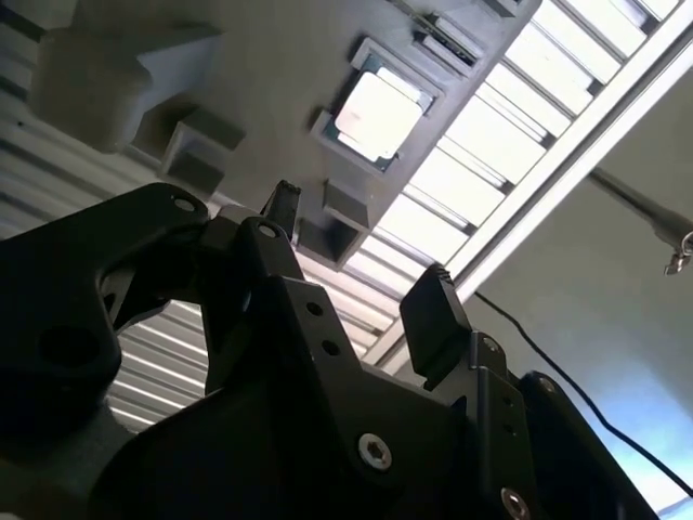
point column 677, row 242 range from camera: 43 cm
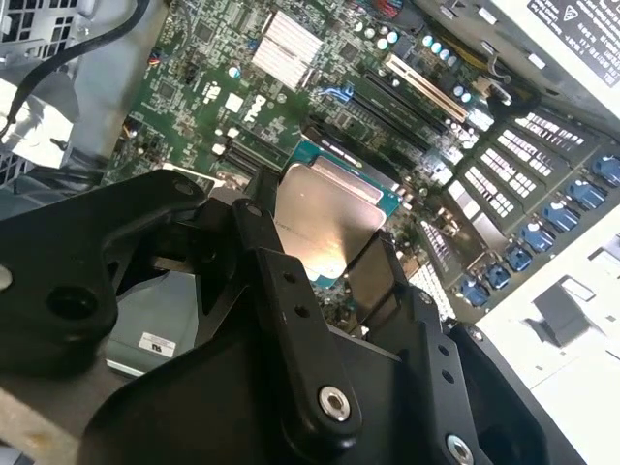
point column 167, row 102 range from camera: 34 cm
